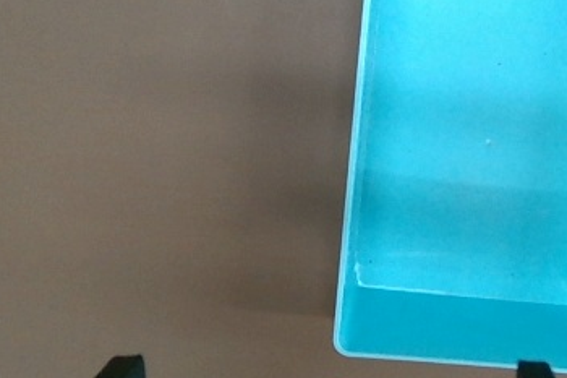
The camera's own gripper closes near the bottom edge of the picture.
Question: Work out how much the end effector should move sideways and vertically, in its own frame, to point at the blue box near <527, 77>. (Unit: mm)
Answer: 144 mm right and 77 mm up

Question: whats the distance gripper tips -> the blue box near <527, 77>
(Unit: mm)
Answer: 424 mm

